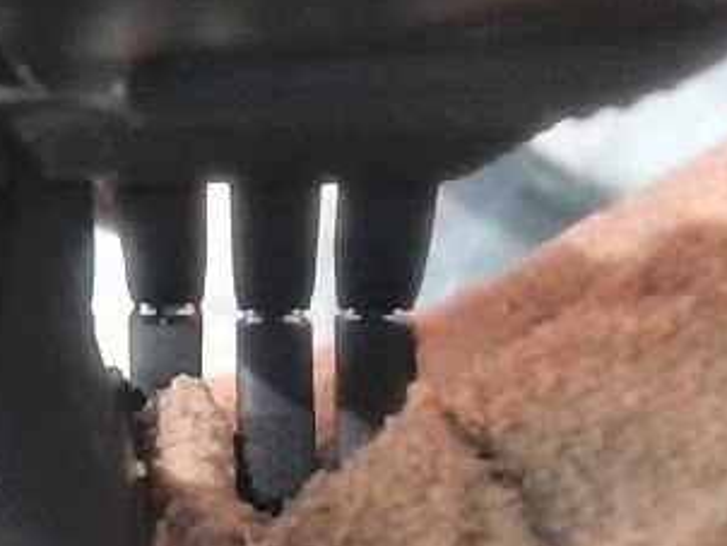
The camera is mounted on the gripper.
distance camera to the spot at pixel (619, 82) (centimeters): 6.8
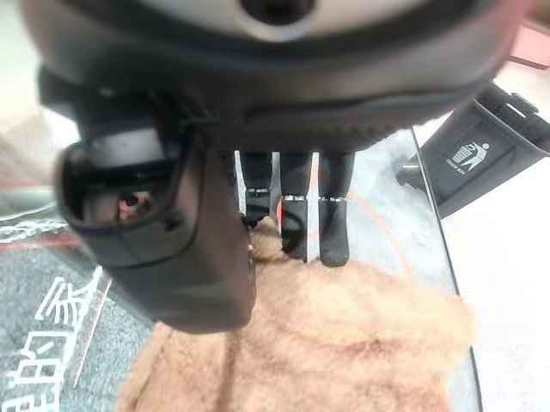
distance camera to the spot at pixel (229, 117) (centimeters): 6.0
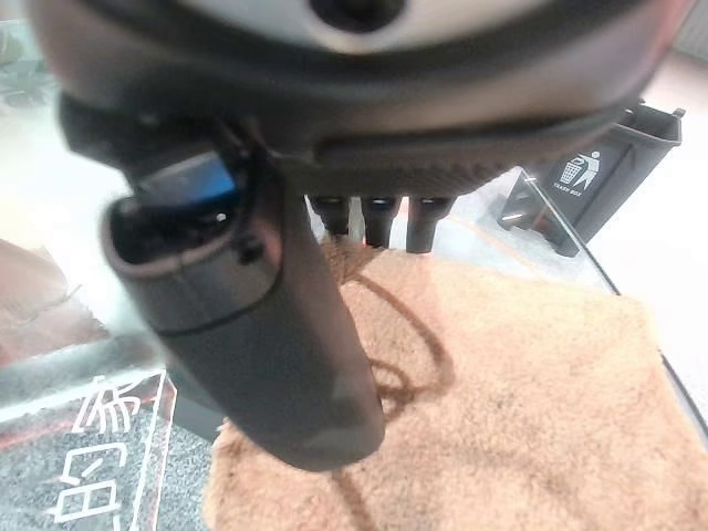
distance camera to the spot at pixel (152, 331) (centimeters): 6.1
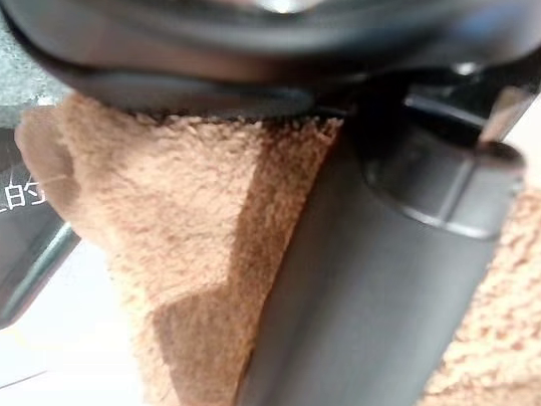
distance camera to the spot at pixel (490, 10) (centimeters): 4.5
